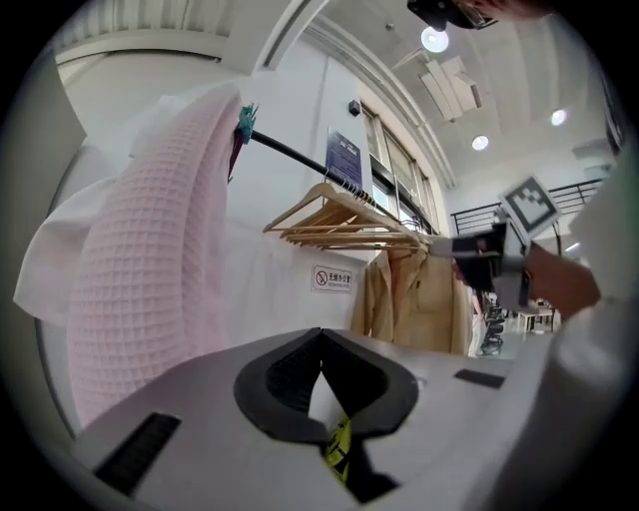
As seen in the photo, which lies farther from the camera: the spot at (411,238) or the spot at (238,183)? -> the spot at (238,183)
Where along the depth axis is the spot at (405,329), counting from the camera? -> 53.2 centimeters
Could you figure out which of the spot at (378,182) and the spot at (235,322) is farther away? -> the spot at (378,182)
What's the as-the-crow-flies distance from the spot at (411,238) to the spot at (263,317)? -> 55.5 centimeters
